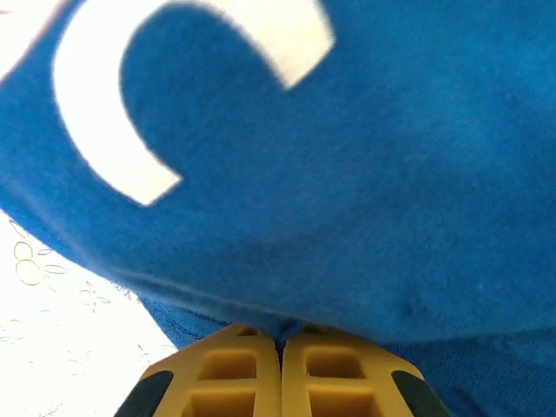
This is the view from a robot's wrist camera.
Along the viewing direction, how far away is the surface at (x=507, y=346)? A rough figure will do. 0.09 metres.
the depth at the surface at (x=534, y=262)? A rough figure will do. 0.08 metres.
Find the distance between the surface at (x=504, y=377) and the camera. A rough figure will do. 0.09 metres.
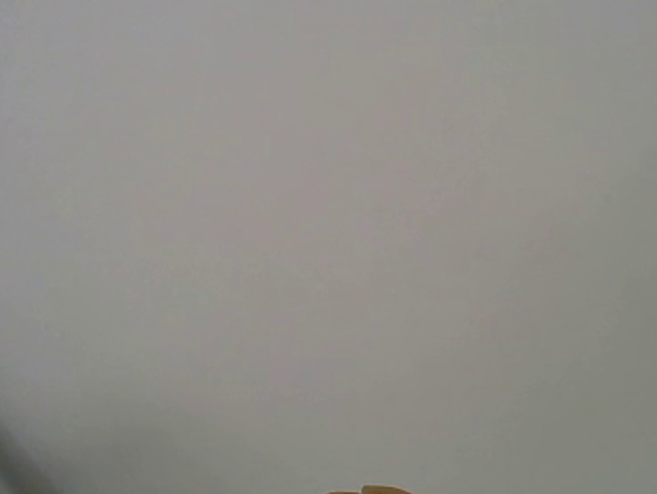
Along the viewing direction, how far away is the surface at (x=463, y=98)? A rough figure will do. 0.55 metres.
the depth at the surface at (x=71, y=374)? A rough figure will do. 0.85 metres.
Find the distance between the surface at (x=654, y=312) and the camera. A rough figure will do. 0.57 metres.
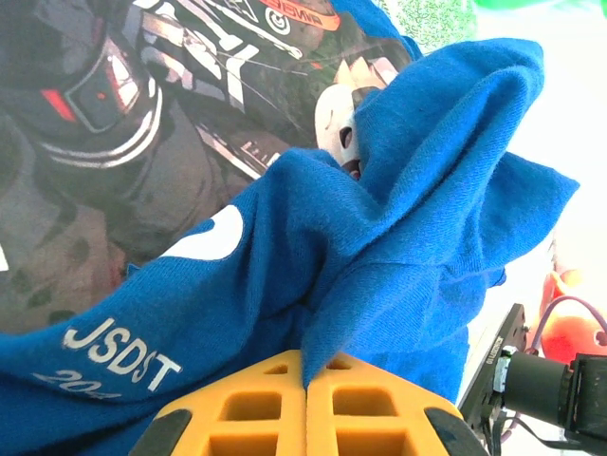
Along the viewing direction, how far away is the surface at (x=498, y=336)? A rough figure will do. 0.42 metres.
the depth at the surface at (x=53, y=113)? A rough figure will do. 0.08 metres.
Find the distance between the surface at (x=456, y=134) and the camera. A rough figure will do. 0.09 metres.
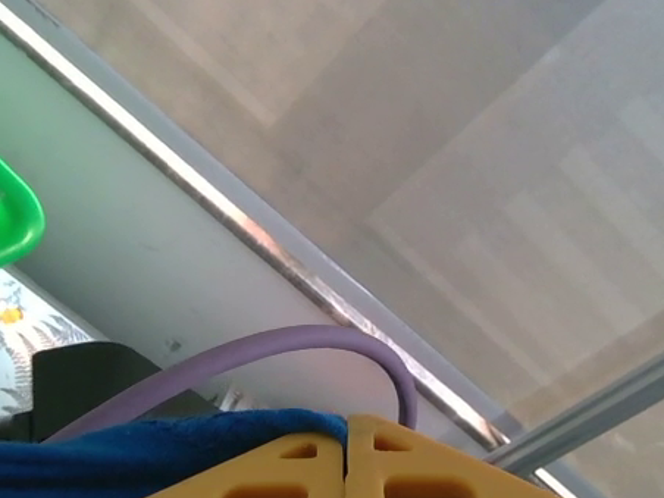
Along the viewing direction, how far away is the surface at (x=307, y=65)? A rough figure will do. 0.59 metres.
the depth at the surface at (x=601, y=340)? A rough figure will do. 0.68 metres.
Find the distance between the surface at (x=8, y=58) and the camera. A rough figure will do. 0.65 metres.
